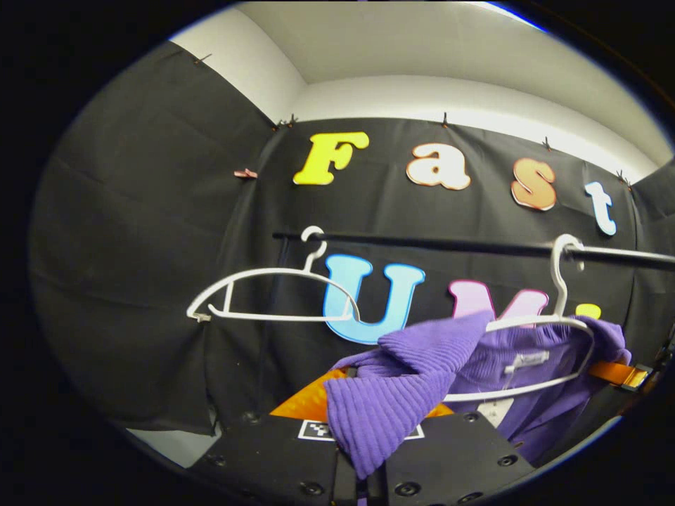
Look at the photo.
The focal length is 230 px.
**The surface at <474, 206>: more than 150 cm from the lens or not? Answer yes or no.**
no

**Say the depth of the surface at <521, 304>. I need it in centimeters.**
50.9 cm

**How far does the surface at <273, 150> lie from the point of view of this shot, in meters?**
1.059 m

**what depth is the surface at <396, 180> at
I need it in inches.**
30.1 in

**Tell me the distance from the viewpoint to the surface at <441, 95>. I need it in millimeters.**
1314 mm

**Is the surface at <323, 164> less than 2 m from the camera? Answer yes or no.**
yes

